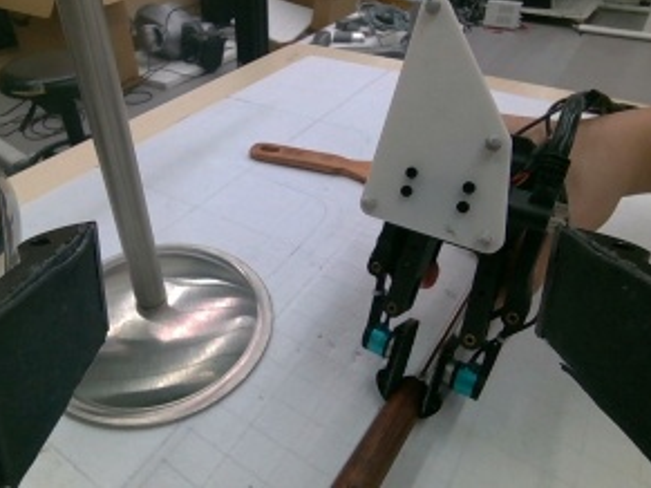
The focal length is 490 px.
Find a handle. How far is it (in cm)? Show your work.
Position in the image: (381, 446)
Endpoints: (367, 429), (399, 449)
Apparent size = √((399 - 367)² + (449 - 429)²) = 38 px
Actual size ≈ 1.7 cm
Depth = focal length · actual size / apparent size = 490 · 1.7 / 38 = 21.9 cm
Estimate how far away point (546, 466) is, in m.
0.230
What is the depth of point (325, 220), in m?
0.393
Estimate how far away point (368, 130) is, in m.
0.521
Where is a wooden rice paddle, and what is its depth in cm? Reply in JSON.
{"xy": [303, 157], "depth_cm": 45.7}
